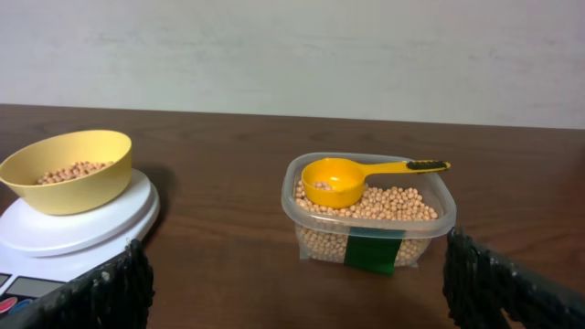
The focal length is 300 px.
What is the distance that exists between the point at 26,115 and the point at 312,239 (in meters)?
0.684

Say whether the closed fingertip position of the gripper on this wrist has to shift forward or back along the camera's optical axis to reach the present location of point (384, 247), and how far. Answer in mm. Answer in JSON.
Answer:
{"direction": "forward", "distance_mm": 170}

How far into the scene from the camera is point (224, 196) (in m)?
0.388

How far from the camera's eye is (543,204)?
0.376 meters

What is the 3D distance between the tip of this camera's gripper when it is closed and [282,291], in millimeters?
195

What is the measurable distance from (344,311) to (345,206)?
9.2 cm

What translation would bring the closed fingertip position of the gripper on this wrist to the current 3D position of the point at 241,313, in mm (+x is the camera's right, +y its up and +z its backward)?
(-41, -94, -158)

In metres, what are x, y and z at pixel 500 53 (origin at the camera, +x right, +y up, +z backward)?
(0.370, 0.193, -0.516)

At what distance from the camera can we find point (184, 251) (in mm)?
310

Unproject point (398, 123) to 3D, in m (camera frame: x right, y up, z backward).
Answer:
(0.218, 0.078, -0.592)

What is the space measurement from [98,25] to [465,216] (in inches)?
26.92

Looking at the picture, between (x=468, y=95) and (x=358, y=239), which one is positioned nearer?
(x=358, y=239)

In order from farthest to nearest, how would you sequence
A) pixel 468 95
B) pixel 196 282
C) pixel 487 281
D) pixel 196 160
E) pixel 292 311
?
pixel 468 95
pixel 196 160
pixel 196 282
pixel 292 311
pixel 487 281

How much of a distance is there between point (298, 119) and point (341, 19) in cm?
19.8

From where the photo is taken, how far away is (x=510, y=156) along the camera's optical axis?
0.480m

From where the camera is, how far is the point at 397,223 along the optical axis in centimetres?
24.7

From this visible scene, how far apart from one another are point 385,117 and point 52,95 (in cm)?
71.1

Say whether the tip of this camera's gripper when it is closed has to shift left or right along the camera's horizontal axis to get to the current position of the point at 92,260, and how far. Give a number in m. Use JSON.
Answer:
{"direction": "left", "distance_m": 0.181}

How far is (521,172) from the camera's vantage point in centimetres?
44.3

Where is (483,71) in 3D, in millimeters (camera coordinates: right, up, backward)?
(354, 166, -535)

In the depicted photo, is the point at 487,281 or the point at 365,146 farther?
the point at 365,146

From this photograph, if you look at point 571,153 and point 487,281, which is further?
point 571,153

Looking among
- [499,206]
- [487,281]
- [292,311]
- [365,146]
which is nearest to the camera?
[487,281]

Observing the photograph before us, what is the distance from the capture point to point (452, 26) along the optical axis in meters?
0.501

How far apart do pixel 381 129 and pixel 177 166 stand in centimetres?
37.1

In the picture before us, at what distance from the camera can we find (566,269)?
0.291m

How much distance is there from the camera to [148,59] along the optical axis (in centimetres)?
57.7
